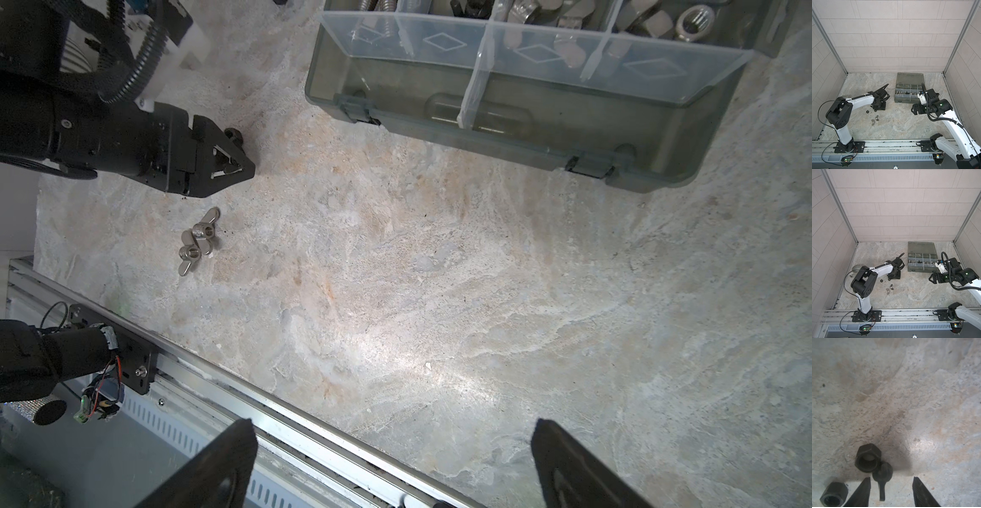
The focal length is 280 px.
farthest of point (88, 210) and point (192, 131): point (88, 210)
3D distance between point (328, 17) and the smoky grey translucent organizer box at (526, 127) (m): 0.191
point (696, 242) to point (234, 20) straight line (m): 0.510
point (234, 20) vs point (328, 17) nearer: point (328, 17)
camera-to-smoky grey translucent organizer box at (526, 127) distance (m): 0.242
depth reading for point (714, 149) (m): 0.206
